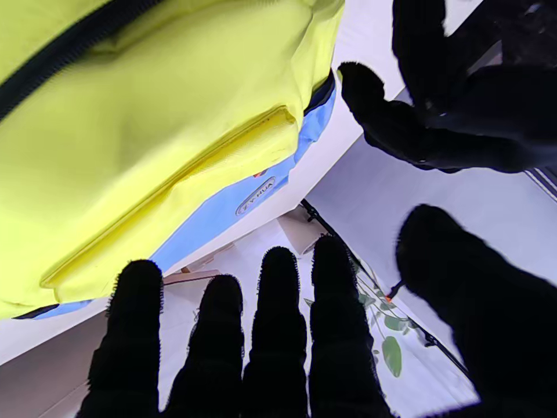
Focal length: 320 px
| depth reading for the point at (185, 327) | 63.8 centimetres. |
| depth reading for the point at (167, 215) | 23.6 centimetres. |
| nearer the camera, the point at (206, 85) or the point at (482, 115) | The point at (482, 115). |
| the point at (276, 240) camera range | 93.6 centimetres. |
| the point at (355, 28) observed depth | 36.2 centimetres. |
| the point at (303, 143) camera depth | 34.8 centimetres. |
| real distance the point at (276, 240) to the point at (167, 215) | 70.9 centimetres. |
